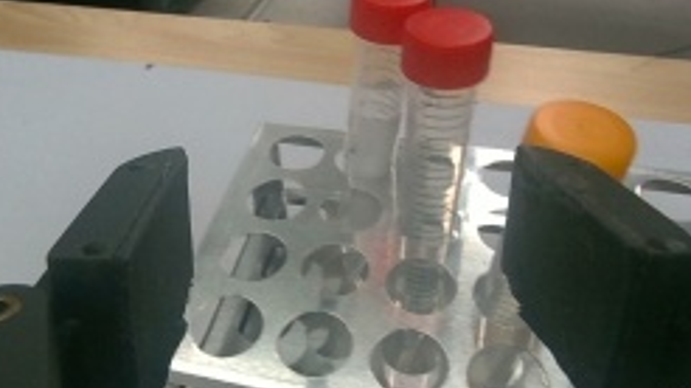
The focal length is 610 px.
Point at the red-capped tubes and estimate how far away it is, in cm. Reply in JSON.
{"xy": [419, 21], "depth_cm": 14.2}
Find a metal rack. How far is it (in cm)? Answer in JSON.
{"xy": [330, 350], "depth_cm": 15.1}
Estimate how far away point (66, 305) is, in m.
0.073
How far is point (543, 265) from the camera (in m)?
0.092
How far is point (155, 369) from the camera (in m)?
0.082
